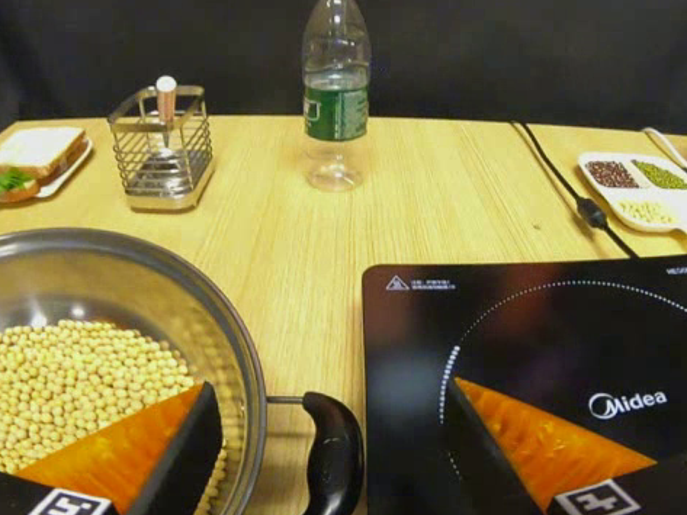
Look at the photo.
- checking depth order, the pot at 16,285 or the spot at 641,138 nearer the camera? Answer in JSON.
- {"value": "pot at 16,285"}
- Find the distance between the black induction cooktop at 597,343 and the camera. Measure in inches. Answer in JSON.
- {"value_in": 8.7}
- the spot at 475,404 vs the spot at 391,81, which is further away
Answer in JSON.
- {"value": "spot at 391,81"}
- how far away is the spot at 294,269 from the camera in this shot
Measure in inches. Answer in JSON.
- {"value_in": 13.8}
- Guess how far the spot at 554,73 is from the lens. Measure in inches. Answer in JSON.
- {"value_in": 23.0}
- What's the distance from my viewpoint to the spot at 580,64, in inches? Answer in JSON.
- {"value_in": 22.5}
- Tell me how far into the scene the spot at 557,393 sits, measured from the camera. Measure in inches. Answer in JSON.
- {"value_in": 8.0}
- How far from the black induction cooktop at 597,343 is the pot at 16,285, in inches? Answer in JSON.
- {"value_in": 13.9}
